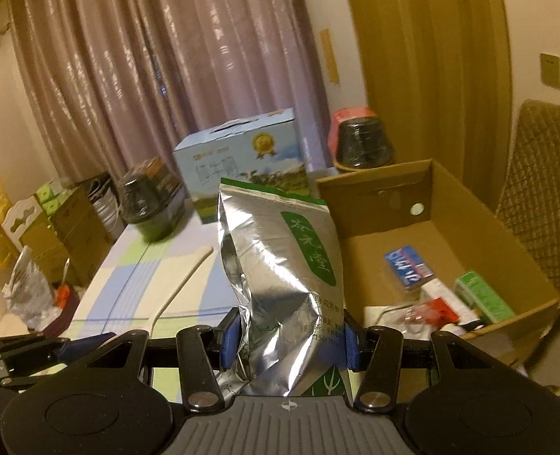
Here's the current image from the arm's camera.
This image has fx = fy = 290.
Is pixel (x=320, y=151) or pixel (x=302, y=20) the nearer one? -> pixel (x=302, y=20)
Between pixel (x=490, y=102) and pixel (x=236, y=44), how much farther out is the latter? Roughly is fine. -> around 0.6 m
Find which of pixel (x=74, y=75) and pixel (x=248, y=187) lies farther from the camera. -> pixel (x=74, y=75)
